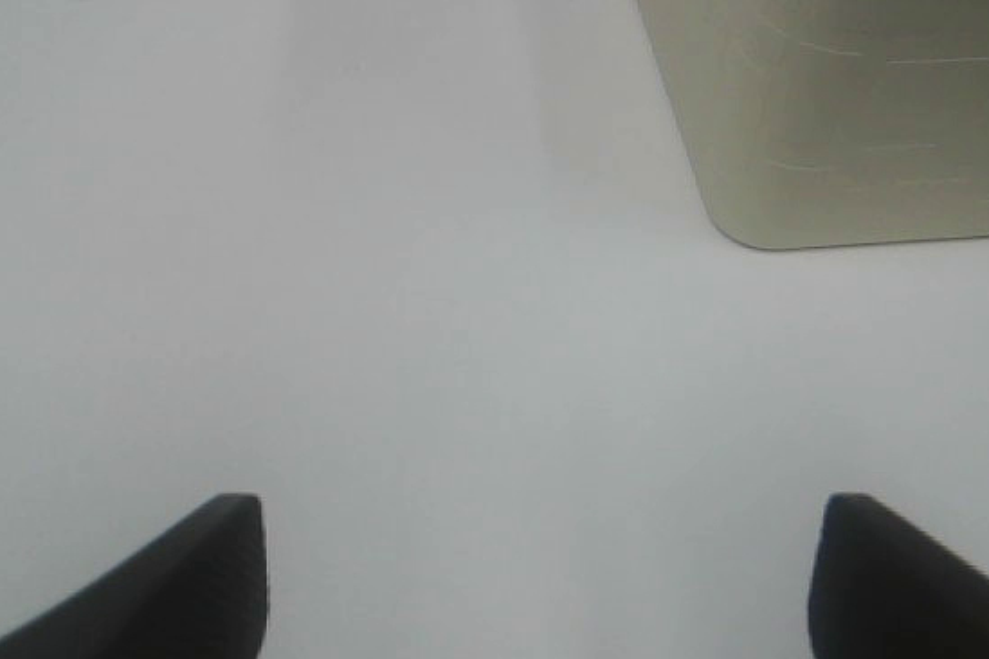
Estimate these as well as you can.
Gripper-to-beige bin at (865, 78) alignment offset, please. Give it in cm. 13.5 cm to the right; 3.6 cm up
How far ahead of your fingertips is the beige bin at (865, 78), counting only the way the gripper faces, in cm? 26.9 cm
